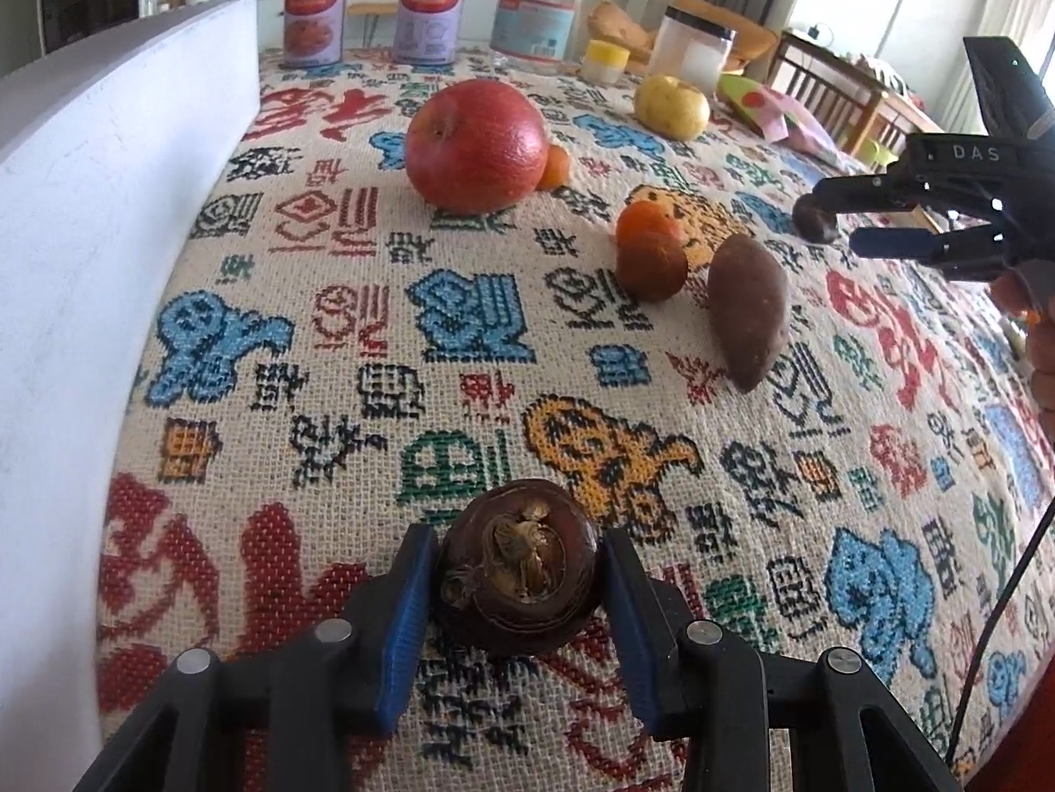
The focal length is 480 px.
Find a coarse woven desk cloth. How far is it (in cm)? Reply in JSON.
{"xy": [358, 359], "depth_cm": 15.6}
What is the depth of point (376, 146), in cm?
24.9
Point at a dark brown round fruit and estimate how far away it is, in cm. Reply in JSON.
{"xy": [514, 584], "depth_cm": 10.0}
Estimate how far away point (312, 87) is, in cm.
30.6
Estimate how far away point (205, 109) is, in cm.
17.0
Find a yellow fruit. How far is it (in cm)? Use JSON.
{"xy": [670, 105], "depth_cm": 31.9}
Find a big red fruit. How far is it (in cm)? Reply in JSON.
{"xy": [475, 147], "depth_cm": 17.3}
